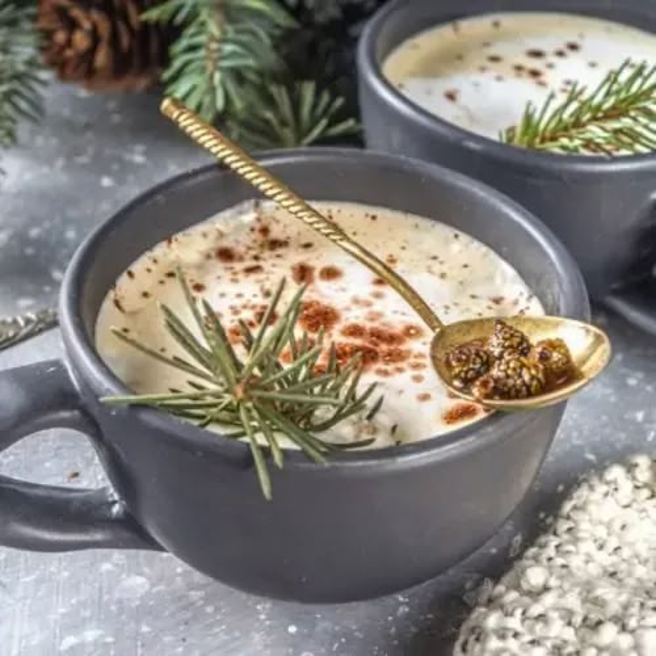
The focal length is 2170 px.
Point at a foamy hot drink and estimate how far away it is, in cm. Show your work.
Location: (328, 301)
Endpoints: (112, 289), (541, 312)
Size in the image = sqrt((541 - 112)**2 + (312 - 289)**2) = 430 px
Actual size ~ 9.9 cm
Depth = focal length * actual size / size in the image = 2170 * 9.9 / 430 = 50.0 cm
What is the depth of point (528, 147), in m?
0.546
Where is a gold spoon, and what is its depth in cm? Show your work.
Location: (445, 335)
Endpoints: (162, 110), (583, 386)
Size in the image = sqrt((583 - 162)**2 + (386 - 110)**2) = 503 px
Actual size ~ 11.1 cm
Depth = focal length * actual size / size in the image = 2170 * 11.1 / 503 = 47.9 cm
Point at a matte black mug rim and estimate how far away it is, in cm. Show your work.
Location: (232, 446)
Endpoints: (63, 324), (583, 305)
Size in the image = sqrt((583 - 63)**2 + (324 - 305)**2) = 520 px
Actual size ~ 10.6 cm
Depth = focal length * actual size / size in the image = 2170 * 10.6 / 520 = 44.2 cm
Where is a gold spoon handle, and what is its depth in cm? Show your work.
Location: (290, 201)
Endpoints: (164, 101), (440, 322)
Size in the image = sqrt((440 - 164)**2 + (322 - 101)**2) = 354 px
Actual size ~ 8.1 cm
Depth = focal length * actual size / size in the image = 2170 * 8.1 / 354 = 49.7 cm
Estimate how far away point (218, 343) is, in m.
0.438
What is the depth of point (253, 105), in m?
0.609
